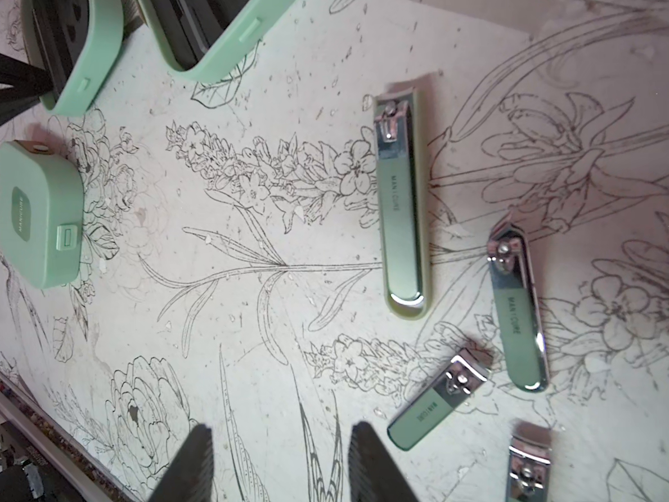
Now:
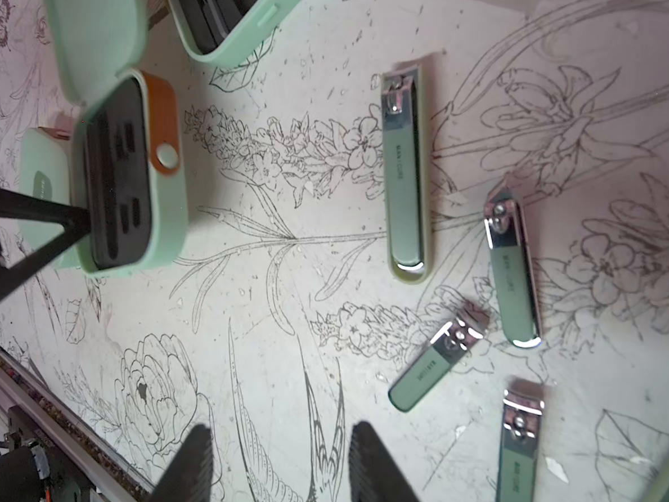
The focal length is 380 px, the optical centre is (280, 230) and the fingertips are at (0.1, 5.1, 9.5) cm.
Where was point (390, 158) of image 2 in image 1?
[385, 188]
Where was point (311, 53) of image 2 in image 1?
[297, 70]
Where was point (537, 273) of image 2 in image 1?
[544, 314]
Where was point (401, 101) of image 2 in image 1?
[396, 127]
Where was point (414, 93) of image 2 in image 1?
[410, 117]
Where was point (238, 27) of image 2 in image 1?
[219, 42]
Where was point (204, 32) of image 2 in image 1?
[183, 44]
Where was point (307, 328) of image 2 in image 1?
[301, 359]
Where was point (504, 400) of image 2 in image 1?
[510, 445]
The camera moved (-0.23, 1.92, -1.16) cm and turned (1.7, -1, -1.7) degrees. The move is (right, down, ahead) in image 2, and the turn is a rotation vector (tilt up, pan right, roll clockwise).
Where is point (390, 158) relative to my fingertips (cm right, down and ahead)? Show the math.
Same point in image 1: (385, 188)
Lens distortion: small
With the camera's turn undone = (385, 188) rotated by (-1.7, 1, 1.7) degrees = (393, 202)
Disparity in y = 202 - 158 = 44 px
Pixels from centre = 202 - 230 = -28 px
Depth = (focal length * move down - pixels from centre * move ahead) / disparity = (380 * 1.92 - (-28) * (-1.16)) / 44 = (729.6 - 32.48) / 44 = 697.12 / 44 = 15.8 cm
Right of the camera: about 4.6 cm
Down from the camera: about -2.8 cm
From the fingertips = (right, down, depth) - fingertips = (4.6, -2.8, 15.8) - (0.1, 5.1, 9.5) = (4.5, -7.9, 6.3) cm
Would closing now pinch that exact spot? no
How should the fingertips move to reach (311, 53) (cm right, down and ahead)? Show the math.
Same point in image 1: (297, 70)
Lens distortion: small, but non-square pixels can throw off triangulation
Depth: about 19.7 cm
Right of the camera: about 1.6 cm
Down from the camera: about -8.5 cm
From the fingertips = (right, down, depth) - fingertips = (1.6, -8.5, 19.7) - (0.1, 5.1, 9.5) = (1.5, -13.6, 10.2) cm
Would closing now pinch that exact spot? no
